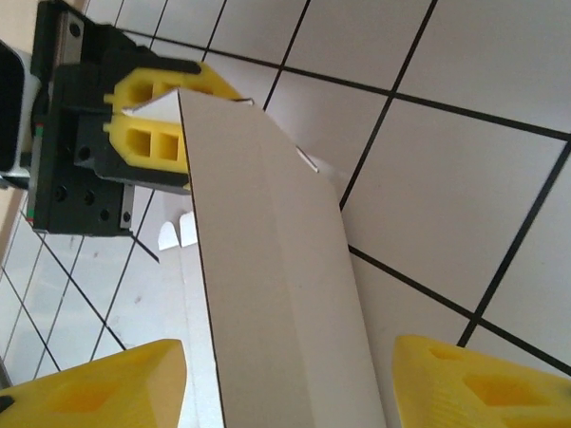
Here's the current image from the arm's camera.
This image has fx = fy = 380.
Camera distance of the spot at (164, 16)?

~0.41 meters

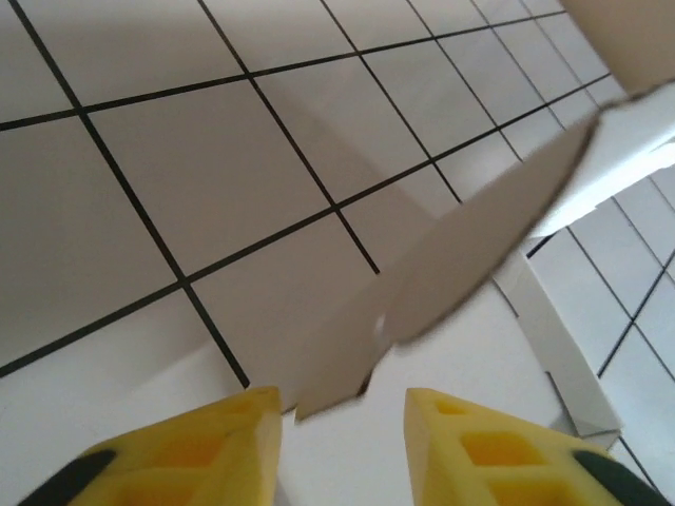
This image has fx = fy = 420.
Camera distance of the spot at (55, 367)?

~0.16 meters

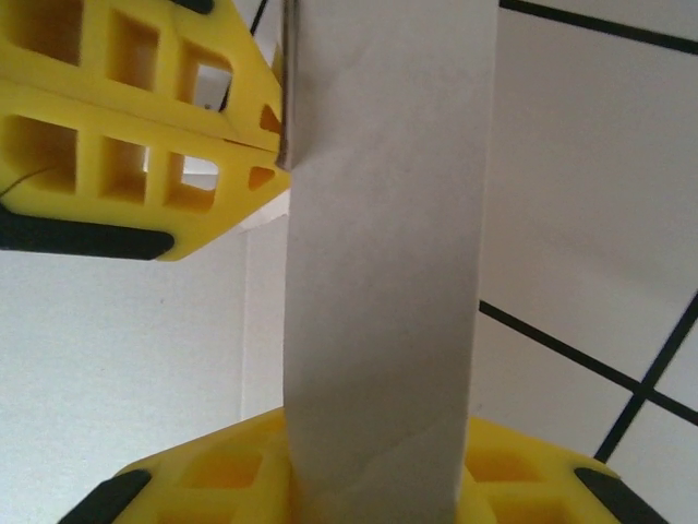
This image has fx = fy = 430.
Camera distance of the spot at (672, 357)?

~0.13 meters

